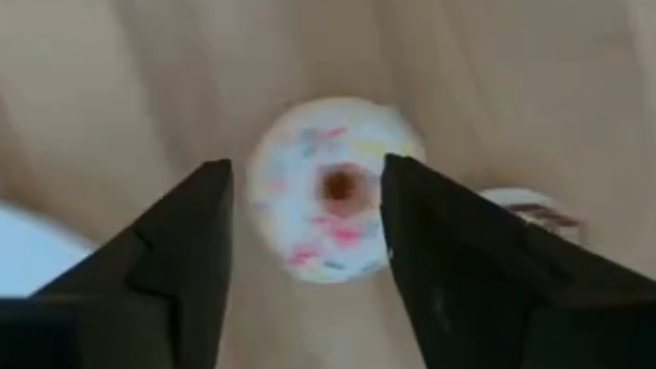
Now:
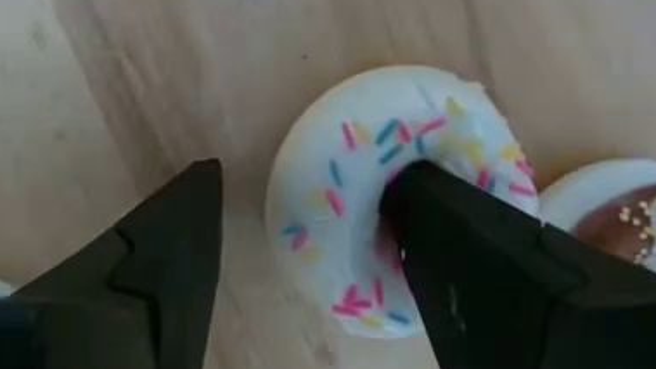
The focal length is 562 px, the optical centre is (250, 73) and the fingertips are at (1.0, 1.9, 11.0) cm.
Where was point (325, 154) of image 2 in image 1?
[288, 148]
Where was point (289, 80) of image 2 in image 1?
[269, 103]
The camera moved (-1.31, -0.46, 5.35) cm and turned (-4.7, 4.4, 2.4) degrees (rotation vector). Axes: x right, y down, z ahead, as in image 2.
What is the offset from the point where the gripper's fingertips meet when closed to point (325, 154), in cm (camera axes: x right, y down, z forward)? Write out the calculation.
Match in image 1: (288, 148)
Lens distortion: small
Without the rotation = (288, 148) rotated by (4.7, -4.4, -2.4) degrees = (247, 101)
Parallax in x = 247 − 325 = -78 px
Pixels from centre = 247 − 250 = -3 px
Depth = (focal length × move right − pixels from centre × move ahead) ÷ parallax = (562 × (-1.31) − (-3) × 5.35) ÷ (-78) = (-736.22 − (-16.05)) ÷ (-78) = -720.17 ÷ (-78) = 9.2 cm
Right of the camera = (x − centre x) × depth ÷ focal length = (325 − 250) × 9.2 ÷ 562 = 1.2 cm
Down from the camera = (y − centre y) × depth ÷ focal length = (154 − 73) × 9.2 ÷ 562 = 1.3 cm
From the fingertips = (right, down, depth) − fingertips = (1.2, 1.3, 9.2) − (1.0, 1.9, 11.0) = (0.2, -0.6, -1.8) cm
Would closing now pinch that exact spot? maybe
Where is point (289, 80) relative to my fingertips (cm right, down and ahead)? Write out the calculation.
Match in image 1: (269, 103)
Lens distortion: small
Without the rotation = (269, 103) rotated by (4.7, -4.4, -2.4) degrees = (226, 57)
Parallax in x = 226 − 289 = -63 px
Pixels from centre = 226 − 250 = -24 px
Depth = (focal length × move right − pixels from centre × move ahead) ÷ parallax = (562 × (-1.31) − (-24) × 5.35) ÷ (-63) = (-736.22 − (-128.4)) ÷ (-63) = -607.82 ÷ (-63) = 9.6 cm
Right of the camera = (x − centre x) × depth ÷ focal length = (289 − 250) × 9.6 ÷ 562 = 0.7 cm
Down from the camera = (y − centre y) × depth ÷ focal length = (80 − 73) × 9.6 ÷ 562 = 0.1 cm
From the fingertips = (right, down, depth) − fingertips = (0.7, 0.1, 9.6) − (1.0, 1.9, 11.0) = (-0.3, -1.8, -1.4) cm
Would closing now pinch that exact spot? no
